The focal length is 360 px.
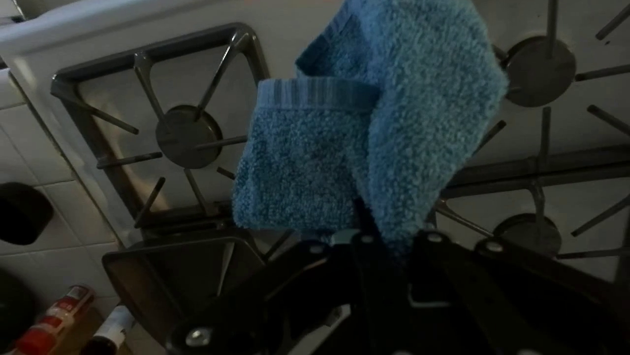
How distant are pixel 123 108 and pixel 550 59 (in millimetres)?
480

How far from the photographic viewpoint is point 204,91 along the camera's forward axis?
0.395 meters

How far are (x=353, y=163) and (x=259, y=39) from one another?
28.6 centimetres

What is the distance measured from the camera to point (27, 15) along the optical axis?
1.336 feet

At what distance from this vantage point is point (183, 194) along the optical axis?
515 mm

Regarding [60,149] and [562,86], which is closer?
[562,86]

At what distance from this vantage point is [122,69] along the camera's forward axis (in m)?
0.419

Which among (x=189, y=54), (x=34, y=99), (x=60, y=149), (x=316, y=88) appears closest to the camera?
(x=316, y=88)

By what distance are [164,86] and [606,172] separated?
1.681 ft

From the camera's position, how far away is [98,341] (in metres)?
0.553

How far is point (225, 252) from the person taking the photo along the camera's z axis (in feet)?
1.640

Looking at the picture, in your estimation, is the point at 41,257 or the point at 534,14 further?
the point at 41,257

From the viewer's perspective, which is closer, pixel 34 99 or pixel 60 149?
pixel 34 99

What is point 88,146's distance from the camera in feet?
1.552

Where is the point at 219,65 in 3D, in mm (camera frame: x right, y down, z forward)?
(-111, -129, 410)

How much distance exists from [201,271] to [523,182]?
0.449 m

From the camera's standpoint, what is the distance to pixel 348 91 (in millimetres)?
145

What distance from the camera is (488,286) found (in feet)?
0.311

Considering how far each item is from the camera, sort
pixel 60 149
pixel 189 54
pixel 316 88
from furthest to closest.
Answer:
1. pixel 60 149
2. pixel 189 54
3. pixel 316 88

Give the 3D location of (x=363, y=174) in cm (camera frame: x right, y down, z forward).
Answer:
(1.9, -0.2, 15.0)

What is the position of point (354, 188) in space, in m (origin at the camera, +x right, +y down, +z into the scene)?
(0.016, 0.003, 0.155)

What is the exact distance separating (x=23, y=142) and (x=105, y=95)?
145mm

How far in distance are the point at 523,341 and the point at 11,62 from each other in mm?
563
